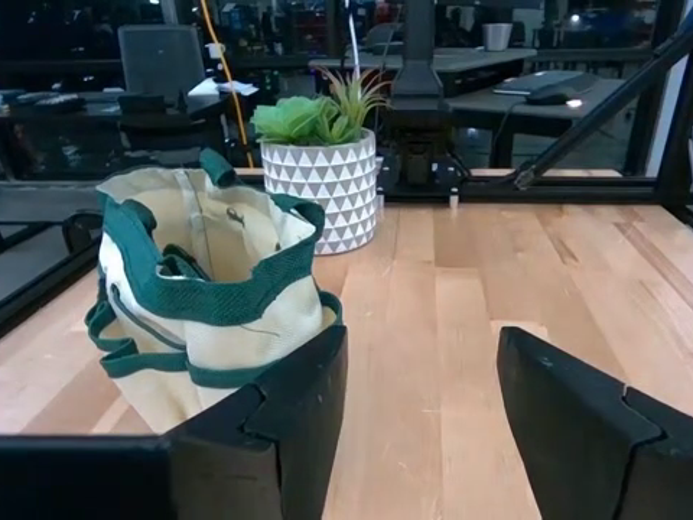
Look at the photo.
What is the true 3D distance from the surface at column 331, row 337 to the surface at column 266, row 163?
approximately 46.1 cm
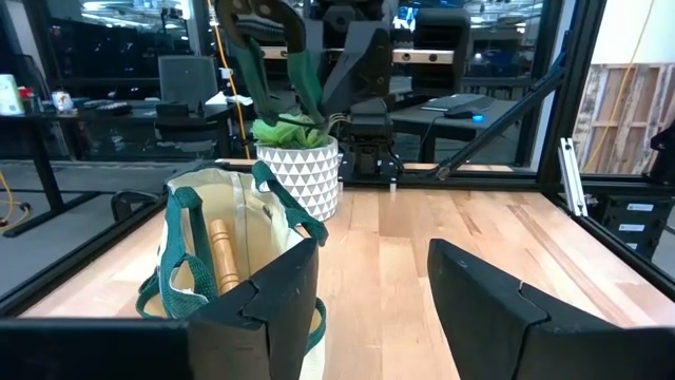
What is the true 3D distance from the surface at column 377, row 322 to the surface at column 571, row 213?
approximately 46.7 cm
